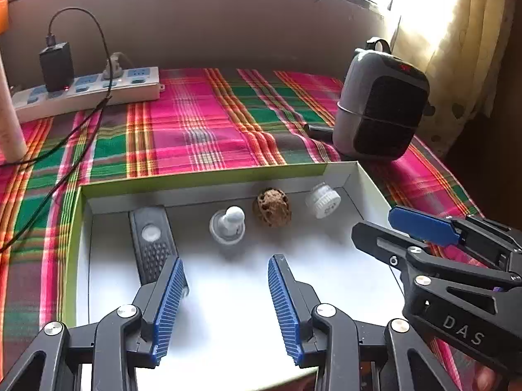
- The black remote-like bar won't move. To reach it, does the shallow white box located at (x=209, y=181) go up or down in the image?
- Down.
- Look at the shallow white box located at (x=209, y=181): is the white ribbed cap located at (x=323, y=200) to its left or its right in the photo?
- Right.
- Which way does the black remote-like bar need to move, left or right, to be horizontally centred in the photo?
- Right.
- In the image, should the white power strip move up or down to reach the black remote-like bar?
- Down.
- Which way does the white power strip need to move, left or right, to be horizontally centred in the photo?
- Right.
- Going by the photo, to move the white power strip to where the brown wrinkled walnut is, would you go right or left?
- Right.
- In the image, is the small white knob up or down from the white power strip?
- Down.
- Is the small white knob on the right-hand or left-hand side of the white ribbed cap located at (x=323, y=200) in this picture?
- Left.
